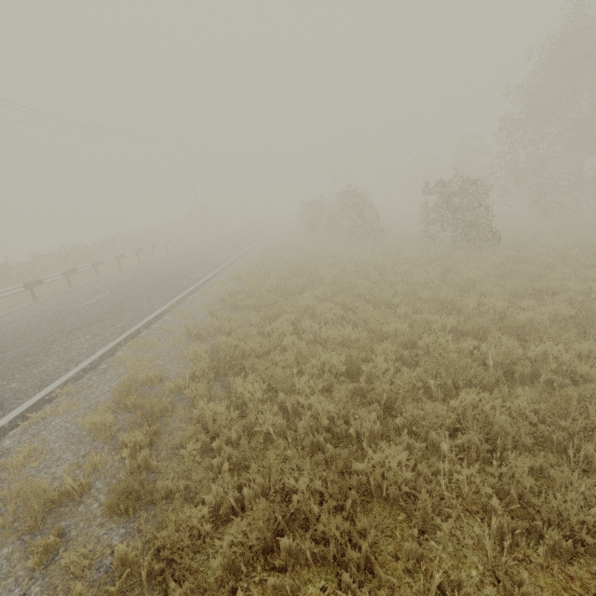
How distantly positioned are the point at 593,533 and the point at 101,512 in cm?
548

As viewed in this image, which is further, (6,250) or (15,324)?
(6,250)

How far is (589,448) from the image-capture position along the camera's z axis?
12.2 feet

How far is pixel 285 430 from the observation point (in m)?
4.75

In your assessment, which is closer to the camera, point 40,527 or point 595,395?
point 40,527

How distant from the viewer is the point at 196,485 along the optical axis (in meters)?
4.06

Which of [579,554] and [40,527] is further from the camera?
[40,527]

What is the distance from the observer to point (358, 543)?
3.01m

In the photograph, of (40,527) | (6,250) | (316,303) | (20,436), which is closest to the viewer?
(40,527)

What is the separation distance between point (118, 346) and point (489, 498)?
328 inches

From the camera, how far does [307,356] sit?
644 centimetres

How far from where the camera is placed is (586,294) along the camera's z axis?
8.12m

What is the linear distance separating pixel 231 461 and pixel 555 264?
12.8m

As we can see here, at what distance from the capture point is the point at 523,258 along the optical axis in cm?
1144

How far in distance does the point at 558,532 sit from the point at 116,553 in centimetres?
442

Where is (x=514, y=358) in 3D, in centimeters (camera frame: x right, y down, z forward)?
(389, 110, 536)

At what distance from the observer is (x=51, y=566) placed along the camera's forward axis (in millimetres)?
3166

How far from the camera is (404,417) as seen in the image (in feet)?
15.0

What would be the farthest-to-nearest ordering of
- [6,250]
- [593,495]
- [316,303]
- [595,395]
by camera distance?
1. [6,250]
2. [316,303]
3. [595,395]
4. [593,495]

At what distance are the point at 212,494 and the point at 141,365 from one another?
449 cm

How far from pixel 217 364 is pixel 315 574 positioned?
3987 millimetres
